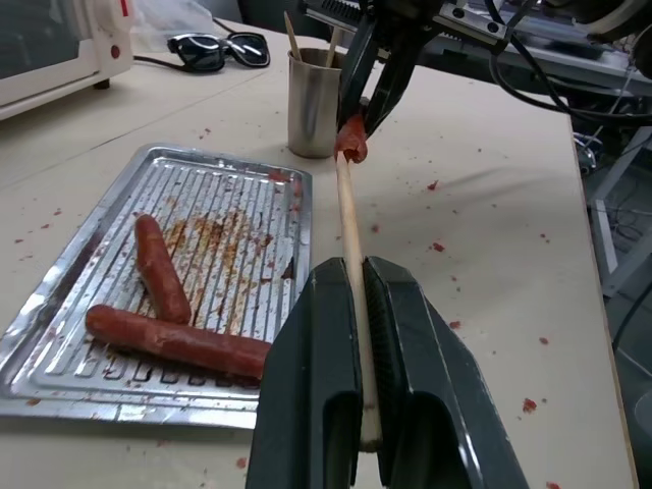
Say whether the spot at <403, 332> sits closer to the lens than the spot at <520, 187> does. Return a boolean. True
Does the gap between the lens and the spot at <537, 400> exceed 10 cm? Return a boolean. True
How far into the scene is the spot at <21, 106>, counting from the camera (centimetres)? 34.8 cm
Find the distance between the spot at <202, 149> and the camera. In centimetres, please. 37.9 cm
What is the distance between the camera and the spot at <387, 431> (centimetres)? 6.4 cm
How far does the spot at <581, 246> sit from the spot at <403, 332> (centimetres)? 33.9 cm
